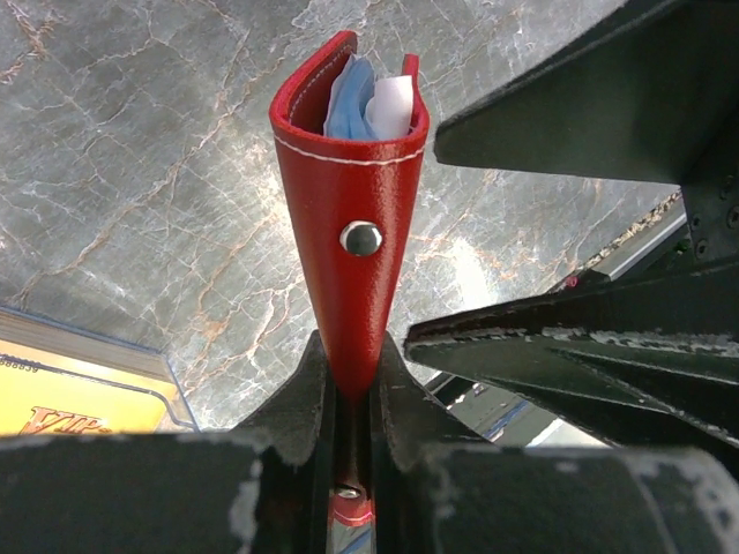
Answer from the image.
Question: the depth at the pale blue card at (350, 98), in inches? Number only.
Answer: 3.1

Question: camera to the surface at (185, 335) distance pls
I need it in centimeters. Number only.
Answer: 24.9

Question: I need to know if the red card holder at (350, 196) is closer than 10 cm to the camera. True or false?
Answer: true

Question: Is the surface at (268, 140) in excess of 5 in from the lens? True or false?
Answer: true

